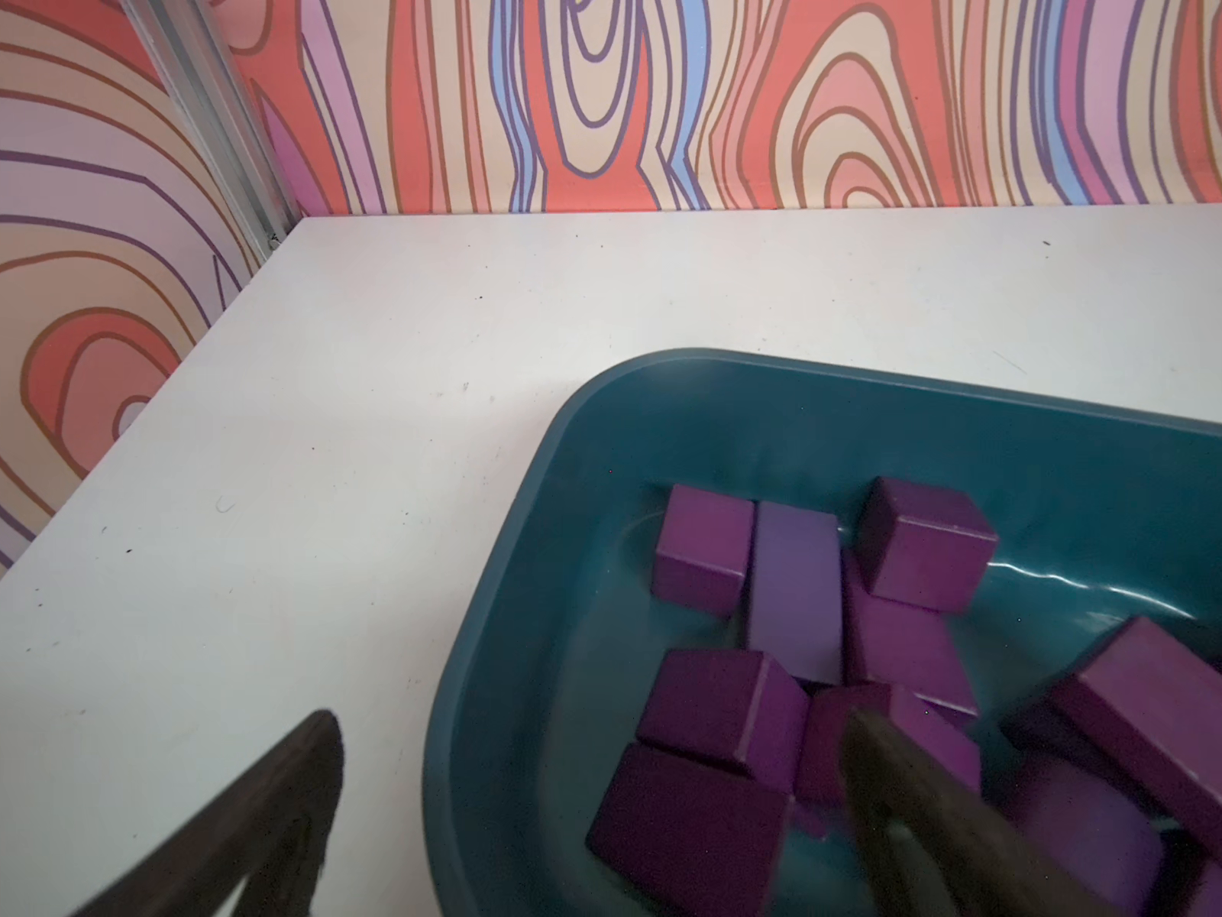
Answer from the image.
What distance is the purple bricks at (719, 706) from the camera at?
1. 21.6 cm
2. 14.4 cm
2.
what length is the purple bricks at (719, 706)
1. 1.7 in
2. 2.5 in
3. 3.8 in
1.
